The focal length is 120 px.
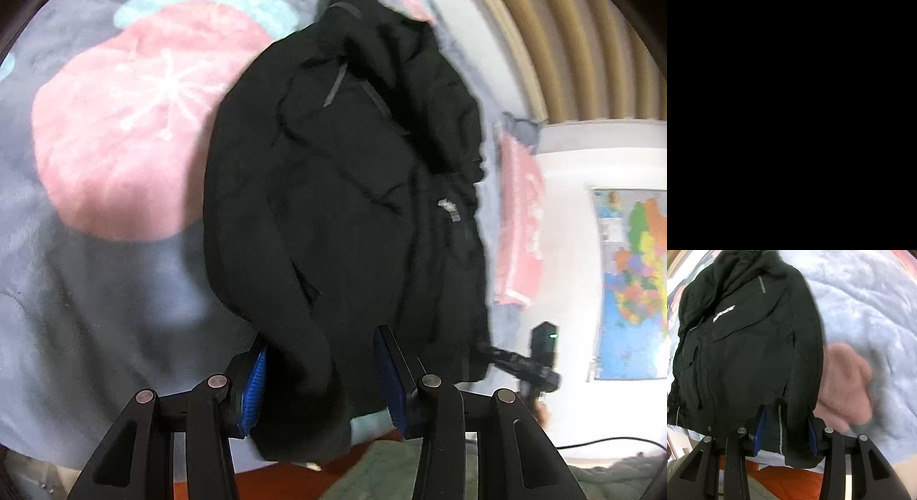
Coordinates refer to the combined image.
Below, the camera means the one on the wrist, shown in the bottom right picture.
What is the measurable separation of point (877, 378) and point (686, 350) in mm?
439

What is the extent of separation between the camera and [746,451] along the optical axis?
64 mm

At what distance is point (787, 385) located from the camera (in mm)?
142

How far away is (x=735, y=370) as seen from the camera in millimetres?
170

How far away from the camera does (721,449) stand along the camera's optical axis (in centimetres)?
6.0

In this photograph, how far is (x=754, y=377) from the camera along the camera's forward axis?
0.157 m

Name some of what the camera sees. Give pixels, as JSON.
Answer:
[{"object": "orange cloth", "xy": [794, 478]}]

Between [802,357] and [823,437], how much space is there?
78mm

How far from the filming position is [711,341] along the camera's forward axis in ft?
0.664

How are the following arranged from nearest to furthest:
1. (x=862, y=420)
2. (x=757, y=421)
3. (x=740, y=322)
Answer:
(x=757, y=421) < (x=862, y=420) < (x=740, y=322)

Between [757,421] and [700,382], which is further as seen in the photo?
[700,382]

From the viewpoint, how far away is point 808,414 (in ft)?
0.338

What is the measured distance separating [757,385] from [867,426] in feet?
0.501

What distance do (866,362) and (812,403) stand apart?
0.255 ft

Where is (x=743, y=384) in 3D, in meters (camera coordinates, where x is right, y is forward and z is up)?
(-0.070, 0.163, -0.014)

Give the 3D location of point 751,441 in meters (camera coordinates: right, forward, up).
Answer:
(-0.028, 0.069, -0.046)

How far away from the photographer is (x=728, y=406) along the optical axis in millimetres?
175

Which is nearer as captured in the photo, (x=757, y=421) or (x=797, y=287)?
(x=757, y=421)
